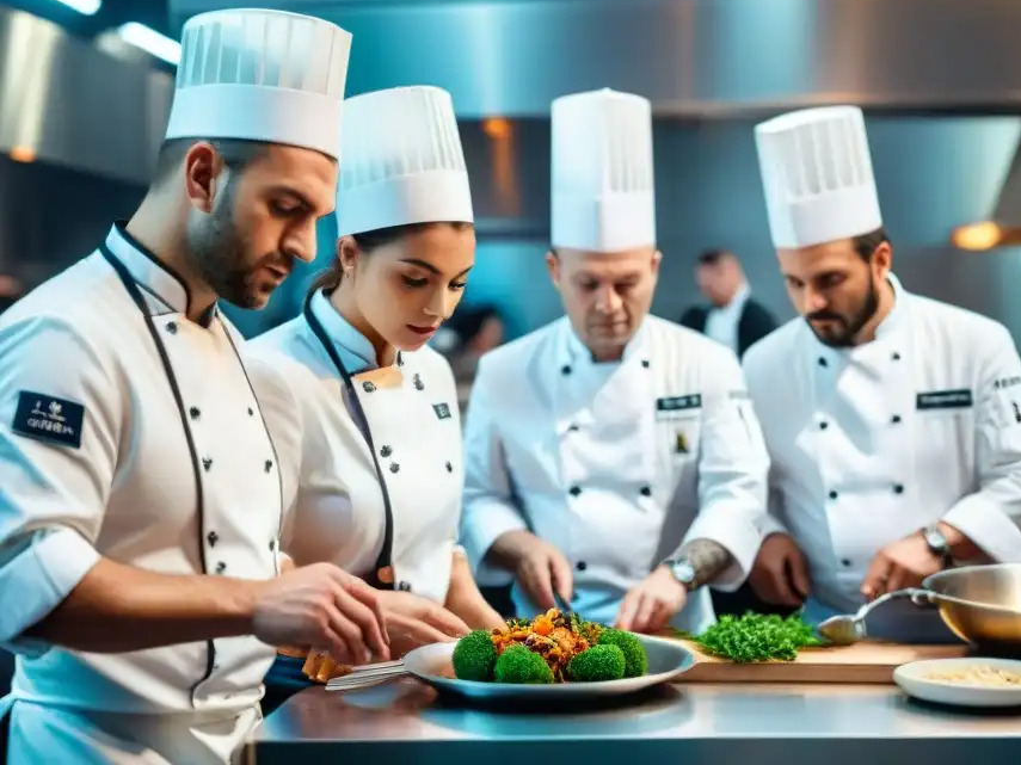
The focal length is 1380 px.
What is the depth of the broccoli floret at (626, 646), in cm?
187.1
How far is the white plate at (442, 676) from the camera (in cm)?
184.6
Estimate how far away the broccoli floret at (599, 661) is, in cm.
181.4
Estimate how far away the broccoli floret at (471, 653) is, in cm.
185.4
